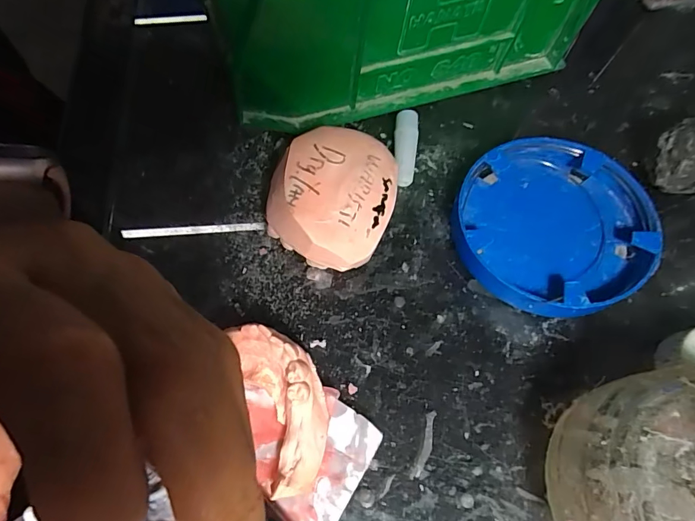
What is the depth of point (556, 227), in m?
0.180
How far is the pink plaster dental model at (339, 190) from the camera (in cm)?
18.7
